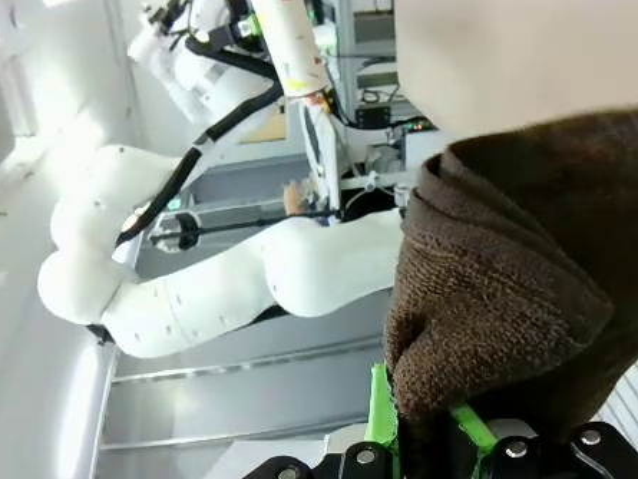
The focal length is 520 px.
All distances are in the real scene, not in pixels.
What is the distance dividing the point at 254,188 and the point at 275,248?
489.2 centimetres

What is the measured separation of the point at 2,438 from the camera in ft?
6.99

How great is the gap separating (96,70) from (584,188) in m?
5.16

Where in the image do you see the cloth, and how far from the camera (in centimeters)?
[548,300], 10.4 centimeters

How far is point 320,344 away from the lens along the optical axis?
3865 mm

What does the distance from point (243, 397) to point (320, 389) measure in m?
0.54

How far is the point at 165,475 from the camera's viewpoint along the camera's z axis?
2.94 metres

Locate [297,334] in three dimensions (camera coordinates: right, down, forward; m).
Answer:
(-0.162, 0.723, 3.921)

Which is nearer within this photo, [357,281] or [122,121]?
[357,281]

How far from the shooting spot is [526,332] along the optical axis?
0.348ft

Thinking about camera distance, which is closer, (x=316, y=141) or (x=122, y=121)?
(x=316, y=141)

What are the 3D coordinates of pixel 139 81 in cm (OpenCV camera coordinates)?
(-200.0, -177.7, 544.9)

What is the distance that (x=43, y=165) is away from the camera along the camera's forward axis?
3189mm

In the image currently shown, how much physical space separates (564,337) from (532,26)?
368mm

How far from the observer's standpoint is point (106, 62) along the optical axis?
483.5 cm

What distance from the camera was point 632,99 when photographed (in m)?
0.28

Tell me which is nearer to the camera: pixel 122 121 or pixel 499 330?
pixel 499 330

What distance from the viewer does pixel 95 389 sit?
333.6cm
